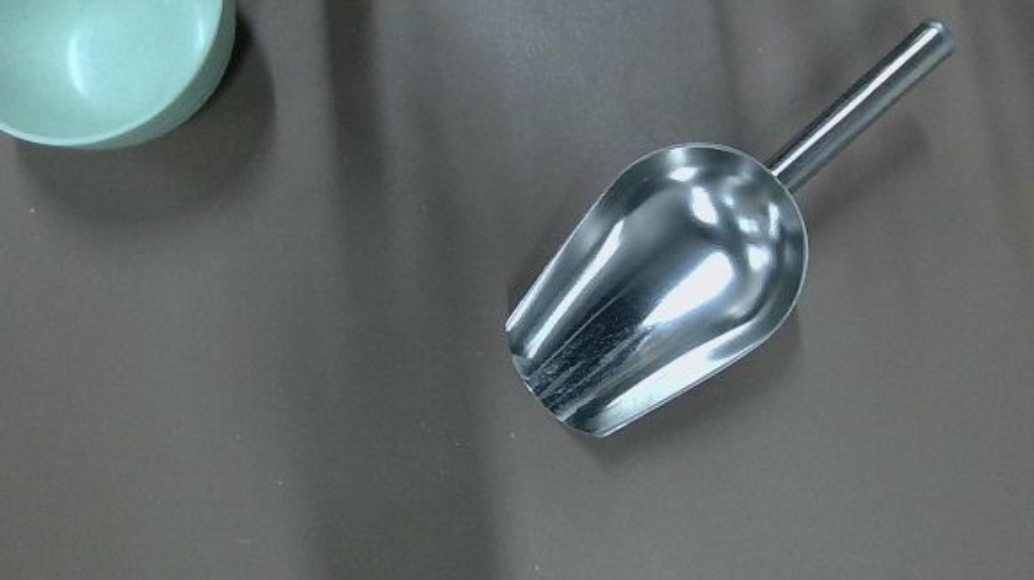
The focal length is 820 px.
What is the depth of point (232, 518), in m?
0.397
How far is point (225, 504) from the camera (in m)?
0.398
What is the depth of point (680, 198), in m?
0.366
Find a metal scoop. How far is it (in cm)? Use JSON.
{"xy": [678, 273], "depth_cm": 37.1}
